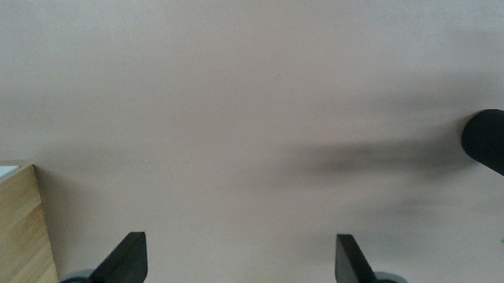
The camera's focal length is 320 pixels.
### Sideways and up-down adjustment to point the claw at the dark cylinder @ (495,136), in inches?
right by 13.4, up by 0.3

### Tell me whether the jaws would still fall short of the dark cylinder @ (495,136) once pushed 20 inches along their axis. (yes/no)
no

